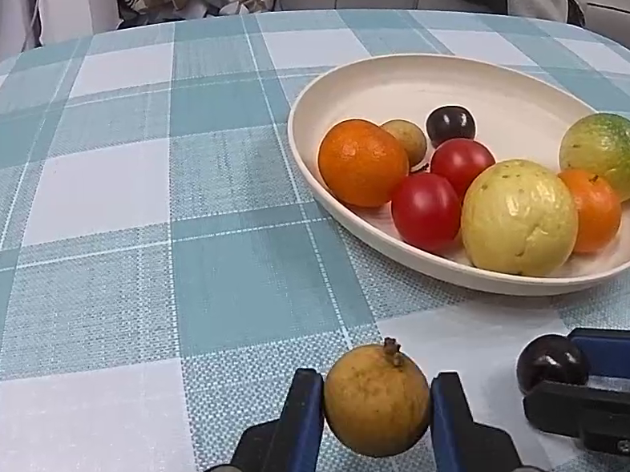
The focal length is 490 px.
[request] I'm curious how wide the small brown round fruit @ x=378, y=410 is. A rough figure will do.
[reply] 26 mm
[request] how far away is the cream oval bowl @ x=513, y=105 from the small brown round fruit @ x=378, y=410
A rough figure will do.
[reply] 253 mm
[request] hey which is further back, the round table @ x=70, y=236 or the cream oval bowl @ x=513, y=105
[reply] The cream oval bowl
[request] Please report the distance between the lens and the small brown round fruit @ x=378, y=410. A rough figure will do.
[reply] 108 mm
